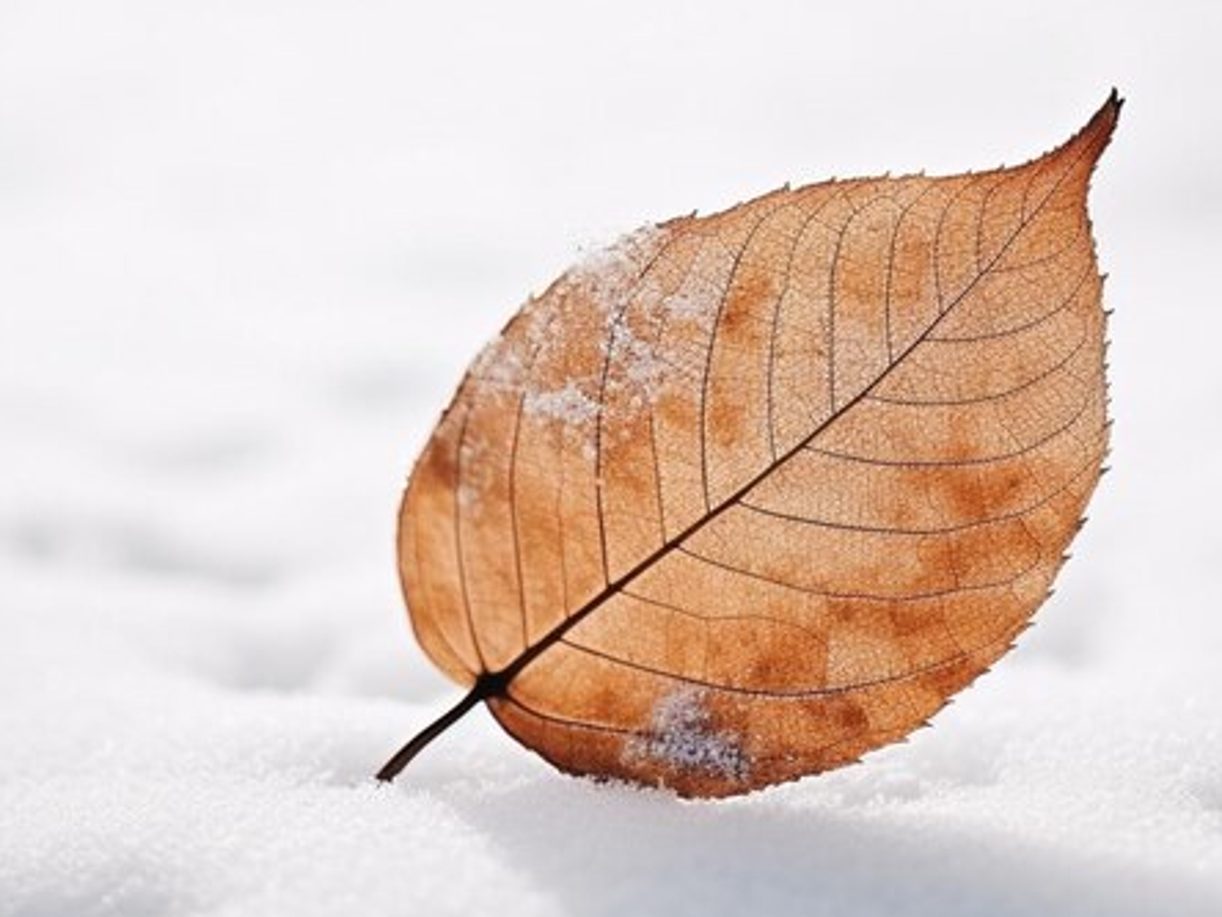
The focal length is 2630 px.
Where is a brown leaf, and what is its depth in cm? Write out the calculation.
Position in the image: (766, 475)
Edge pixels: (381, 772), (1091, 260)
Size in pixels = √((1091 - 381)² + (772 - 260)²) = 875 px
Physical size ≈ 7.3 cm
Distance = focal length × physical size / size in pixels = 2630 × 7.3 / 875 = 21.9 cm
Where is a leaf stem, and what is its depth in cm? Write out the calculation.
Position in the image: (441, 725)
Edge pixels: (378, 780), (499, 676)
Size in pixels = √((499 - 378)² + (780 - 676)²) = 160 px
Physical size ≈ 1.4 cm
Distance = focal length × physical size / size in pixels = 2630 × 1.4 / 160 = 23.0 cm
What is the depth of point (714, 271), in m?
0.221
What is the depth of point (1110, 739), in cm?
24.6
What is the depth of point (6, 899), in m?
0.223
